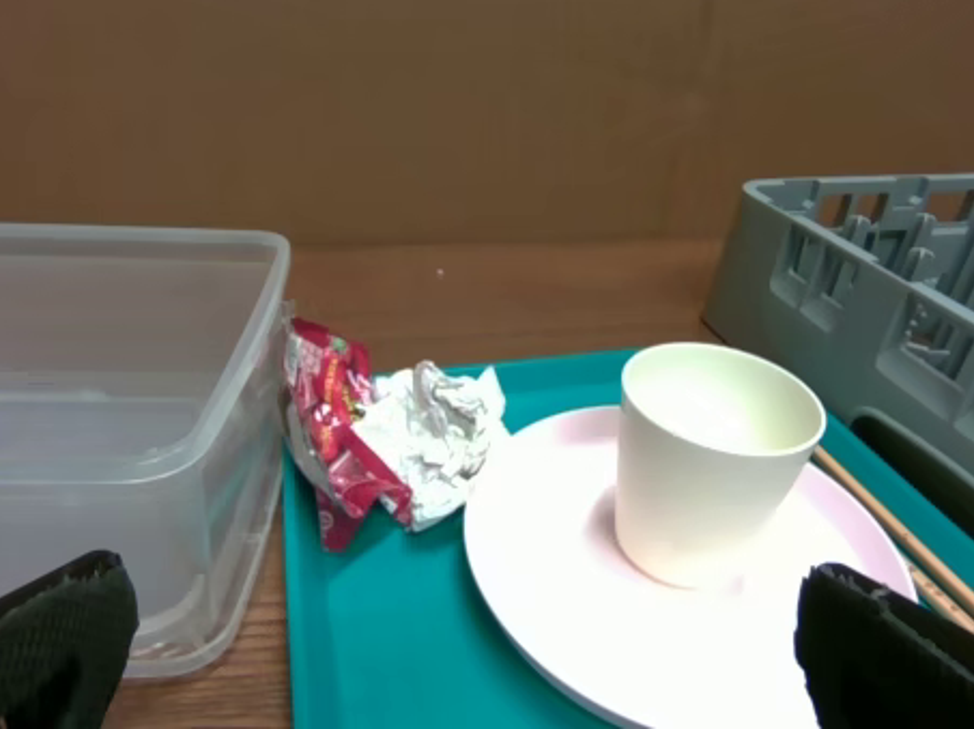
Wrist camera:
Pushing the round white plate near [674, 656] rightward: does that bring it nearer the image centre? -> No
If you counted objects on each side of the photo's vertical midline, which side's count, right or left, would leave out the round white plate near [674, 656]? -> Left
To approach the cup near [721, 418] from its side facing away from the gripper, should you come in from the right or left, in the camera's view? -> Right
